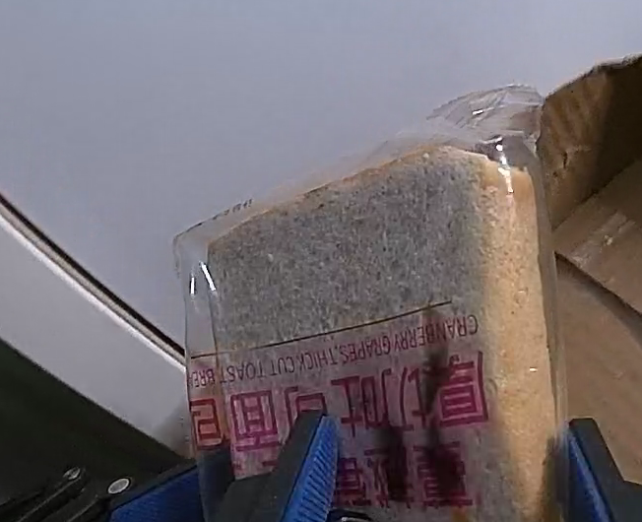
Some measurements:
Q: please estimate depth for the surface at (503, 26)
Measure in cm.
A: 27.0 centimeters
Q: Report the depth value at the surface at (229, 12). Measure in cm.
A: 21.4 centimeters
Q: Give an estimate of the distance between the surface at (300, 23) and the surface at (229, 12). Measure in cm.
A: 3.0 centimeters
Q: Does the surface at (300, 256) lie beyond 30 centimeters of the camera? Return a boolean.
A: false
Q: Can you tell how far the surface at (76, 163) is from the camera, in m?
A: 0.213 meters
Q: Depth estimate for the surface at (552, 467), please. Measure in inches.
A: 4.2 inches
